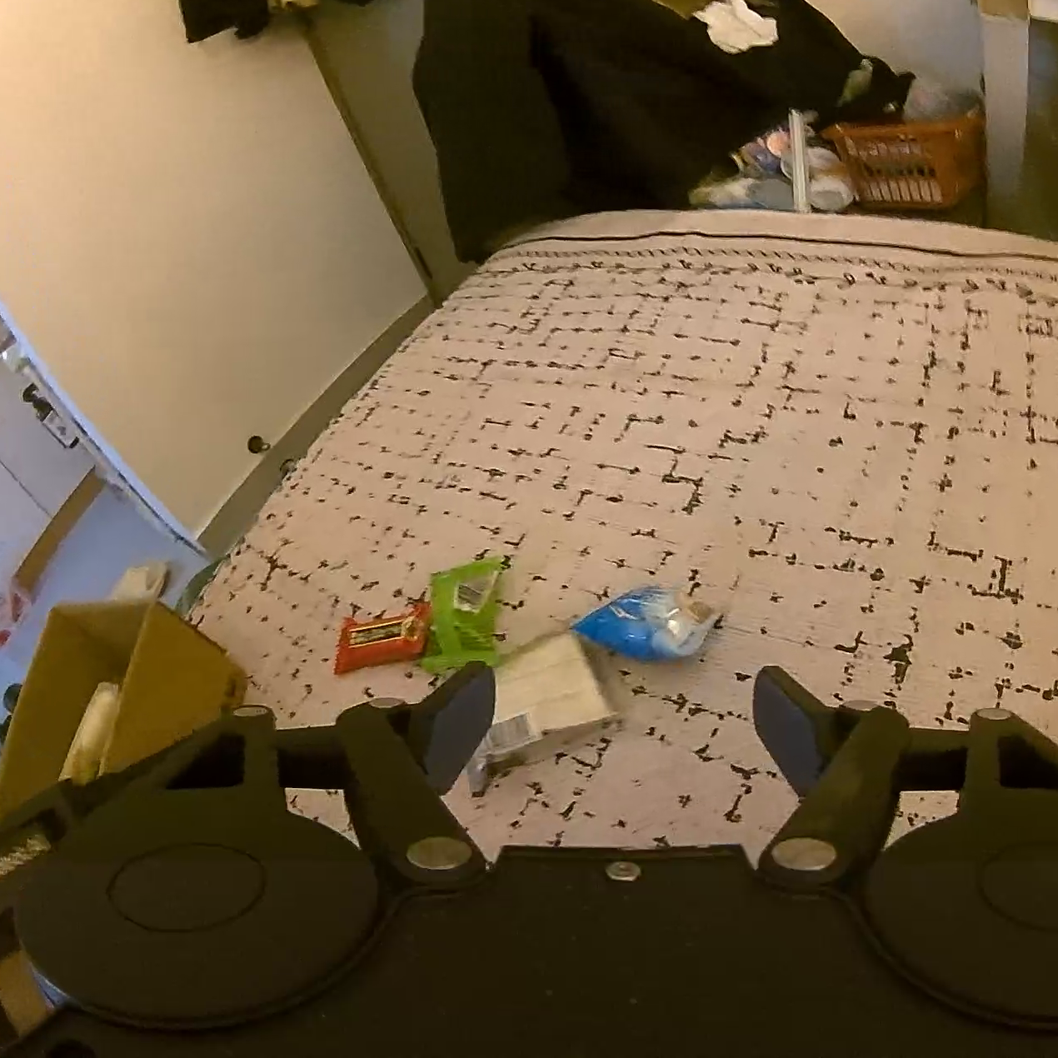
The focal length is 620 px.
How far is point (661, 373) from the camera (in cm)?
39.0
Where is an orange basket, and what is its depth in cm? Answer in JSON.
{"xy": [910, 163], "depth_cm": 43.1}
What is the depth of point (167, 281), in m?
0.951
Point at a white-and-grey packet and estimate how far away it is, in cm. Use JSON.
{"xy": [544, 696], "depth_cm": 24.9}
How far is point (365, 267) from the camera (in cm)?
137.5
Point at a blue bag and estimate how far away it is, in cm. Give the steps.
Position in the image: (648, 630)
Edge pixels: (599, 606), (704, 641)
Size in the image = √((704 − 599)² + (641 − 606)²) = 111 px
True size ≈ 4.8 cm
Depth = focal length × true size / size in the image = 620 × 4.8 / 111 = 26.8 cm
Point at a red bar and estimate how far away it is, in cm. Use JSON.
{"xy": [381, 636], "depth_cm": 30.9}
